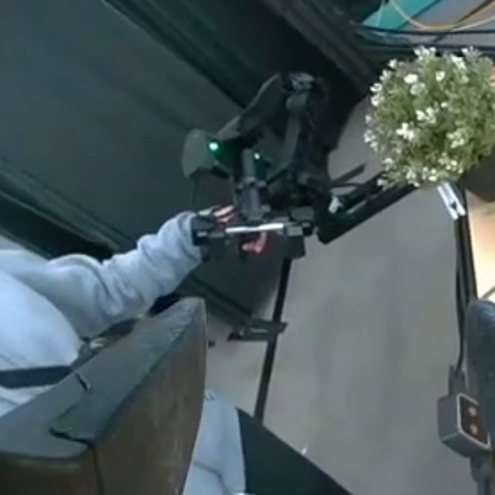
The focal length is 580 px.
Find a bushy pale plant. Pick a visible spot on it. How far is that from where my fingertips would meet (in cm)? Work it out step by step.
Where the fingertips would meet: at (347, 320), depth ~ 10.9 cm
Bushy pale plant: at (437, 114), depth ~ 64.4 cm
Forward = object depth - fingertip depth = 64.4 - 10.9 = 53.5 cm
Right of the fingertips ~ 15.2 cm
Down from the fingertips ~ -13.8 cm
Total distance = sqrt(forward**2 + right**2 + down**2) = sqrt(53.5**2 + 15.2**2 + (-13.8)**2) = 57.3 cm
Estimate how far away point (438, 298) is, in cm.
197.7
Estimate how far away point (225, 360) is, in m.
2.896
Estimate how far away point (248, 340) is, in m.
2.828
